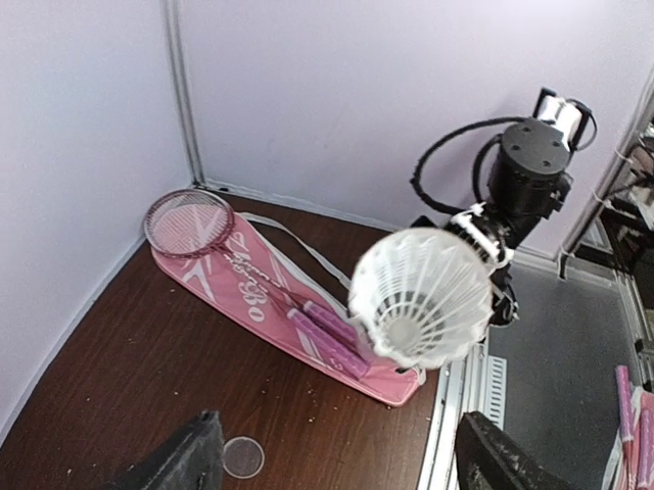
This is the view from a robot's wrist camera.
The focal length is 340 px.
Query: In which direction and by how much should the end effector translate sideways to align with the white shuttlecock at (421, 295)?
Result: About 39 millimetres right.
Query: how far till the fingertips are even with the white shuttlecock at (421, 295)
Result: Approx. 76 millimetres.
